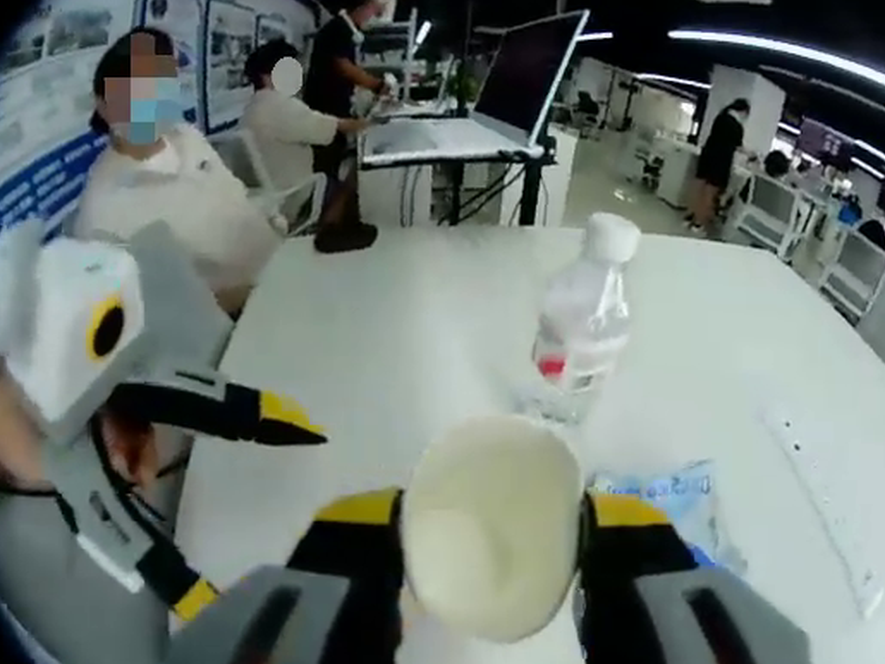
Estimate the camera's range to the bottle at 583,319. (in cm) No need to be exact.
21 cm
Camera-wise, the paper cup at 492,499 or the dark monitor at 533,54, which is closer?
the paper cup
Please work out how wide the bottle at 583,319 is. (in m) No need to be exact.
0.06 m
